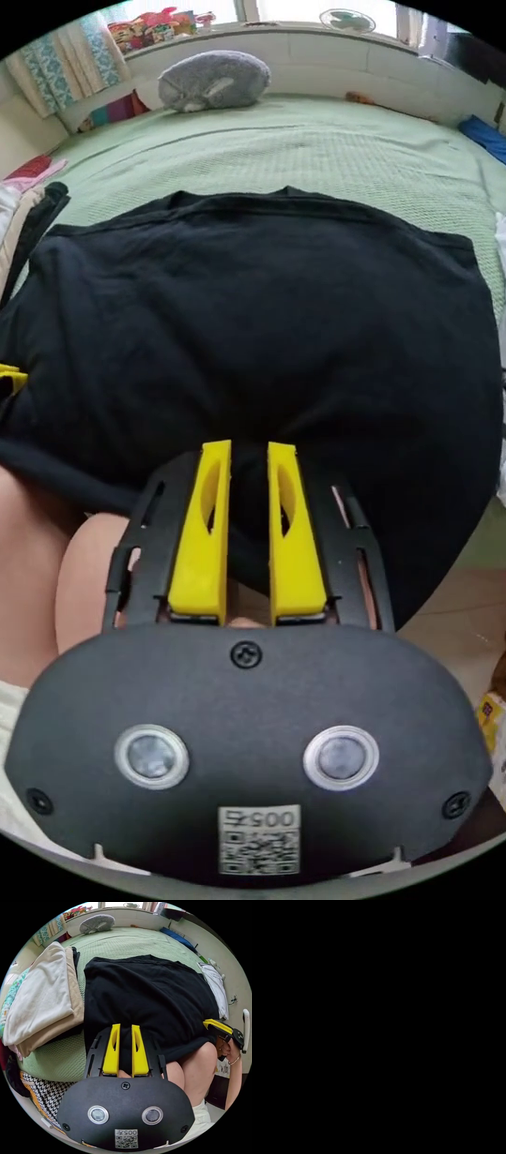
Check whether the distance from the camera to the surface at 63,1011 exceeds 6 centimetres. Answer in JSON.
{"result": true}

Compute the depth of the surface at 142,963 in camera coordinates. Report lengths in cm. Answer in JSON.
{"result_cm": 22.2}

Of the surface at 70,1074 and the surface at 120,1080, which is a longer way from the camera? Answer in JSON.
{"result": "surface at 70,1074"}

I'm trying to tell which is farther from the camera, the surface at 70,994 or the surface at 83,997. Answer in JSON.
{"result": "surface at 83,997"}

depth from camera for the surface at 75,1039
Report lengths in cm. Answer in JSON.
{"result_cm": 20.3}

